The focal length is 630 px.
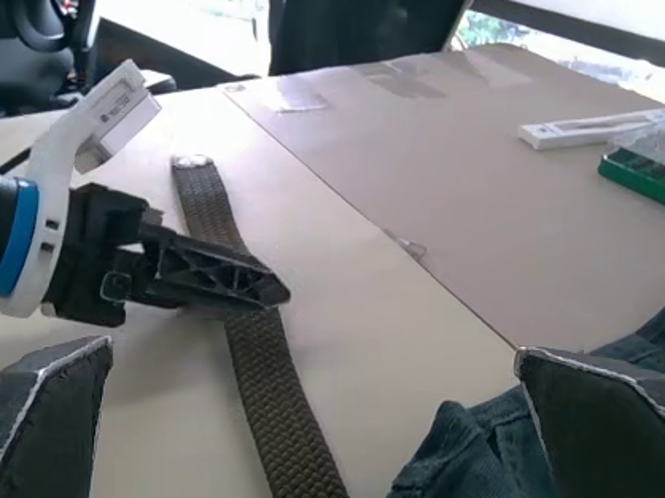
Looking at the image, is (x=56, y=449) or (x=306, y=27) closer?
(x=56, y=449)

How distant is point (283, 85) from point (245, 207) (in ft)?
0.92

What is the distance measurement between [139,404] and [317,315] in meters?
0.11

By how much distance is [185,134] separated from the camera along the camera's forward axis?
1.805 ft

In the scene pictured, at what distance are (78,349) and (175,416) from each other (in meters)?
0.20

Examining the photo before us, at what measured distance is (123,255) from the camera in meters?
0.27

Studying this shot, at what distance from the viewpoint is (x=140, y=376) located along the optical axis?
291 millimetres

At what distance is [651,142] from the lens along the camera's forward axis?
54.0cm

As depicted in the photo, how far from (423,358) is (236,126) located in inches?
13.06

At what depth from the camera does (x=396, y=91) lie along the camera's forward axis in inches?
26.75

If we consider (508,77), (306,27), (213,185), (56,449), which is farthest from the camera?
(306,27)

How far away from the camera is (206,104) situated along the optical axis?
617 mm

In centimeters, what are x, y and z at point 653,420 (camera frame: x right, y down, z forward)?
(3.7, 2.0, 7.3)

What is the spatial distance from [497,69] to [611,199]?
0.34 meters

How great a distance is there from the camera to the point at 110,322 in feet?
0.92

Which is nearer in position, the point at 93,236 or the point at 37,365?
the point at 37,365

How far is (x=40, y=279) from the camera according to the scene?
248 mm

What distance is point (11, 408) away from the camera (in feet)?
0.22

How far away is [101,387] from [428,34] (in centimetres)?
87.9

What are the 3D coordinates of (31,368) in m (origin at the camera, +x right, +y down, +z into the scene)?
(-0.039, 0.015, 0.077)

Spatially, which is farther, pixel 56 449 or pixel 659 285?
pixel 659 285

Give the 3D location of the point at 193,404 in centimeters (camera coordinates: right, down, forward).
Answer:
(-6.4, 7.2, 27.9)

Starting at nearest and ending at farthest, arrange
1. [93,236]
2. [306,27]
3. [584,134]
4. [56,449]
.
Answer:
[56,449] → [93,236] → [584,134] → [306,27]
